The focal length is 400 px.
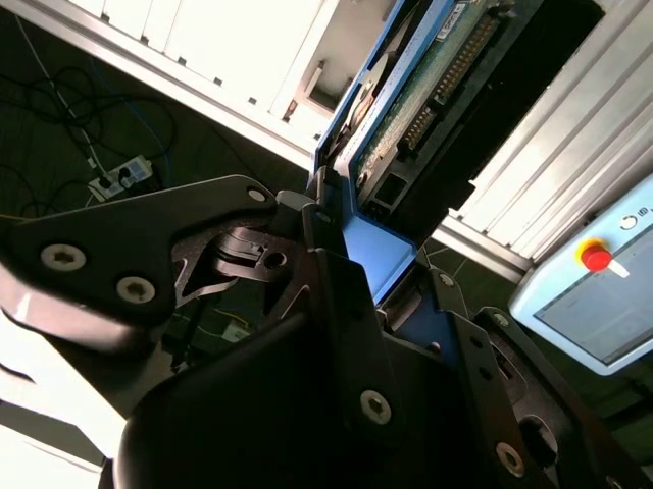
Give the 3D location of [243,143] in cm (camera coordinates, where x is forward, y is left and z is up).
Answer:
(129.5, 26.3, 31.9)

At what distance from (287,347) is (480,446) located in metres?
0.04

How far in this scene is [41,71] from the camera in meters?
1.19

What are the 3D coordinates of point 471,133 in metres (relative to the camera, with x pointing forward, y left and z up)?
(0.115, -0.042, 0.031)

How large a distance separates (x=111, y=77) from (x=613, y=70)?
1268 mm

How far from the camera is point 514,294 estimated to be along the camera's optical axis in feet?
1.72

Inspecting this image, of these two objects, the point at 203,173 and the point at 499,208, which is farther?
the point at 203,173

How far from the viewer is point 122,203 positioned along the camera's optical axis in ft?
0.28

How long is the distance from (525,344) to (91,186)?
60.62 inches

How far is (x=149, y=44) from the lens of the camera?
396 millimetres

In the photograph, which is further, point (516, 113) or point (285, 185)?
point (285, 185)

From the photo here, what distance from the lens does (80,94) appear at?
4.004 ft

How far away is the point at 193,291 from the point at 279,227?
3.0cm

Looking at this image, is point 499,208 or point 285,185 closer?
point 499,208

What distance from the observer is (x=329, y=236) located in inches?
4.38

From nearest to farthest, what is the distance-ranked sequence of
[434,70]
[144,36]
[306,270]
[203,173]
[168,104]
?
1. [306,270]
2. [434,70]
3. [144,36]
4. [168,104]
5. [203,173]

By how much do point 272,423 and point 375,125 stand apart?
12.7 cm

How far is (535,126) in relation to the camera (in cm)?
43.1

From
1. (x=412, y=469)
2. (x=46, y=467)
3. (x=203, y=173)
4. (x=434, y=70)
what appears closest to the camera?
(x=412, y=469)

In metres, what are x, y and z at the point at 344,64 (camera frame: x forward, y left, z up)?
(0.396, -0.019, 0.175)

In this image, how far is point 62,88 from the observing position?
1212mm

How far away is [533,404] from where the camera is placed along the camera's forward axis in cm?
10.5

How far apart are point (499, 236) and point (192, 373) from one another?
49.8 cm
